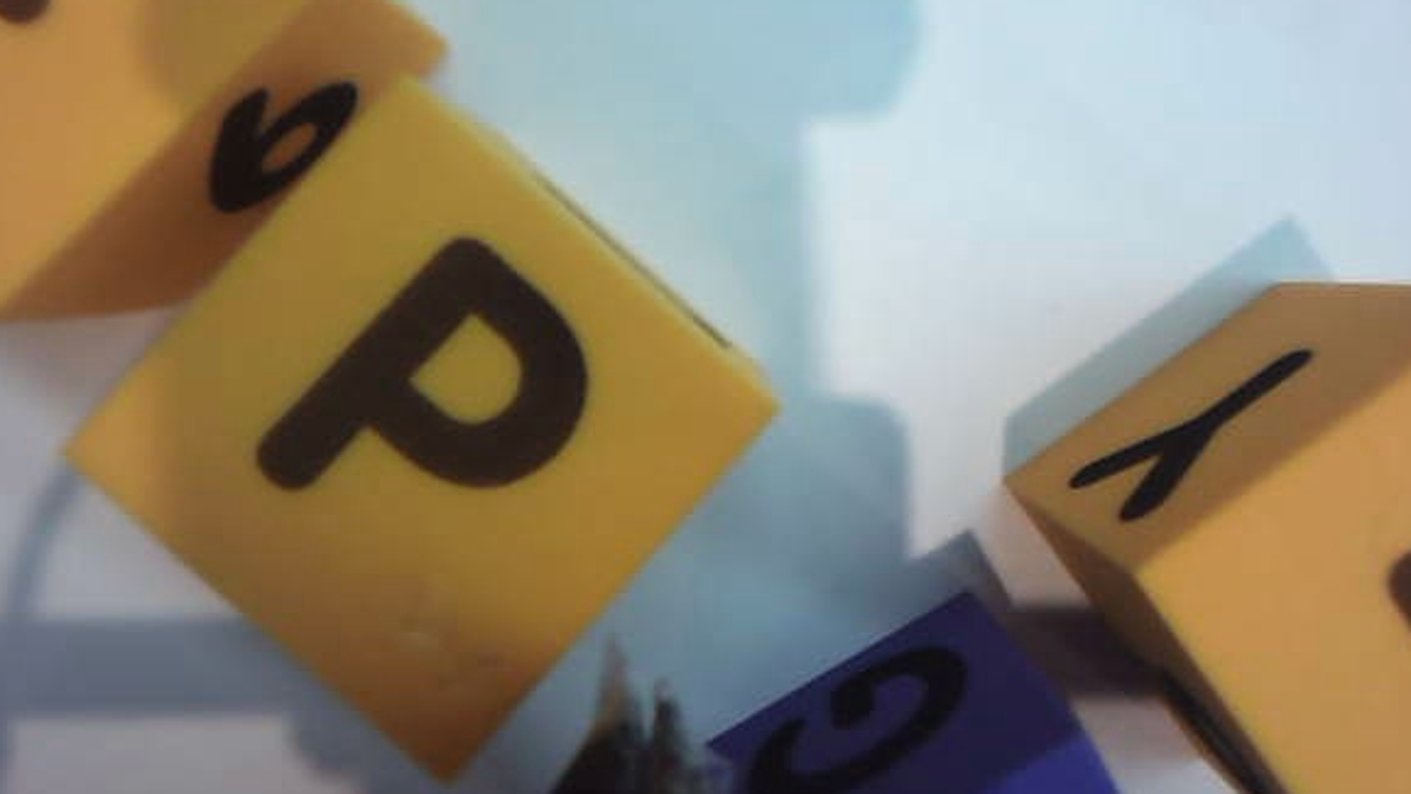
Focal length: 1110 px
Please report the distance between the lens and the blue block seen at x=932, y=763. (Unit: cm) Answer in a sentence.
That's 12 cm.
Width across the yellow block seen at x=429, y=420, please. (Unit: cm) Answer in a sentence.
I'd put it at 5 cm.
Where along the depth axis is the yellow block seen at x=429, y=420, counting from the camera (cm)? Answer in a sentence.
I'd estimate 11 cm.
